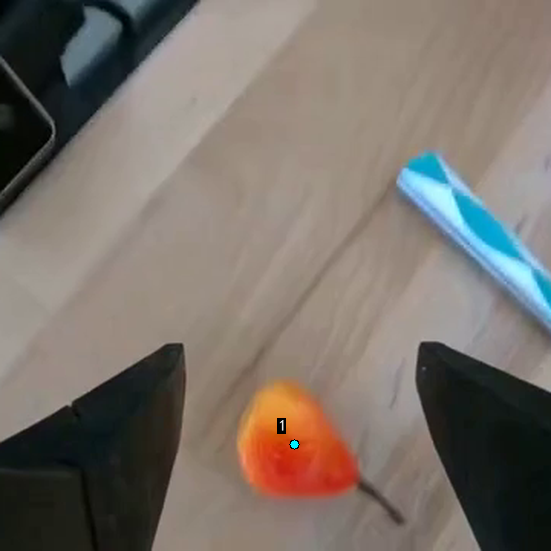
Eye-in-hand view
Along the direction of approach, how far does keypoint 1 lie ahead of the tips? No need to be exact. 10 mm
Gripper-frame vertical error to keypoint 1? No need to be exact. Down 31 mm
